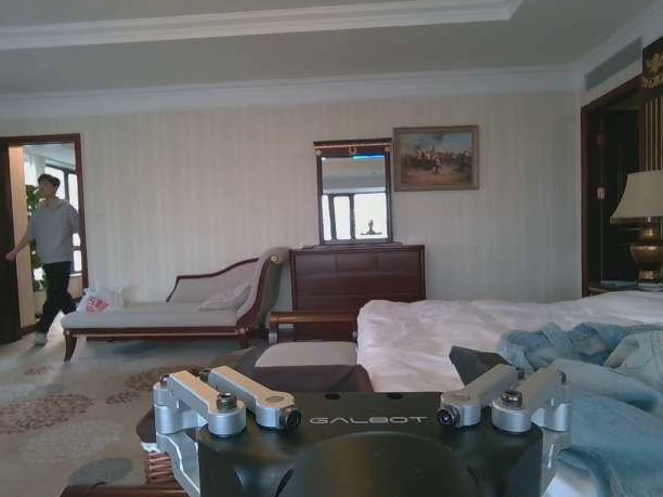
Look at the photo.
- line length the jacket near [601, 393] to point [7, 97]: 546 cm.
- depth to point [7, 97]: 429 cm.
- lens-to-jacket near [601, 393] distance: 65 cm.
- point [408, 292] camera distance: 369 cm.
- camera-to-point [319, 53] distance: 357 cm.
- farther from camera (point [551, 56] vs point [12, 230]): Point [12, 230].
